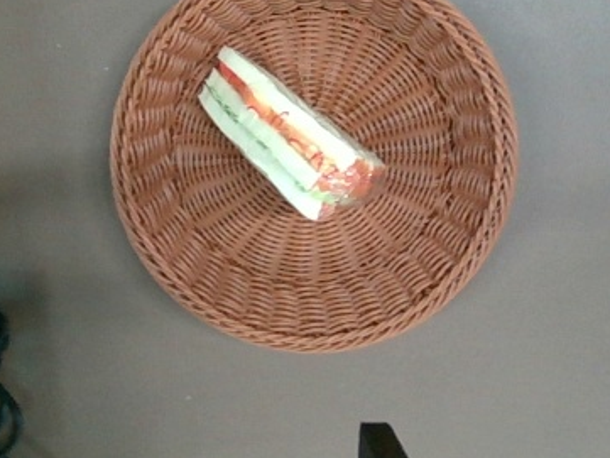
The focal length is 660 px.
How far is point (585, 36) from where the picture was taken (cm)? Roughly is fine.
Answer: ~51 cm
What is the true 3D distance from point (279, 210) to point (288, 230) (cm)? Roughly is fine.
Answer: ~2 cm
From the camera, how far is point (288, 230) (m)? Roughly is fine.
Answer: ~0.53 m
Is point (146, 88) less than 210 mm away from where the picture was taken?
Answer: no
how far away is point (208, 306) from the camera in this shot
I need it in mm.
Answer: ~503 mm
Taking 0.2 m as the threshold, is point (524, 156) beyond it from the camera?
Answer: yes
